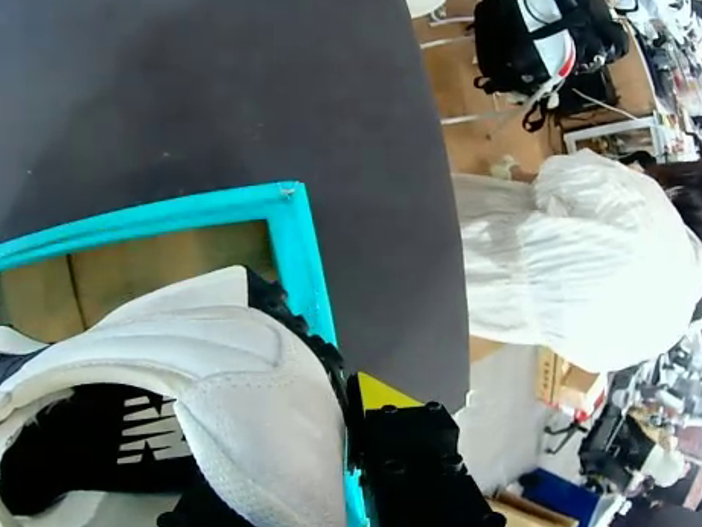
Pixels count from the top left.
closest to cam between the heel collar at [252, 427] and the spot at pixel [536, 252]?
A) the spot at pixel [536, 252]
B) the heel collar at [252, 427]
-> B
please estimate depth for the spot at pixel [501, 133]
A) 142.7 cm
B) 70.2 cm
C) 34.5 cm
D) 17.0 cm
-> A
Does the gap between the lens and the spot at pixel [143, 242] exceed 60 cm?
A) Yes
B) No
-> B
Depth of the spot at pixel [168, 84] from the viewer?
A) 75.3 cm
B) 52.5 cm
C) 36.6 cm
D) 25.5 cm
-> D
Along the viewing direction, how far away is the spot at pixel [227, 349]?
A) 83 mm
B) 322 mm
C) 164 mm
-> A
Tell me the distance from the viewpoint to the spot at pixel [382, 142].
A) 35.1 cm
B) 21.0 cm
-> A
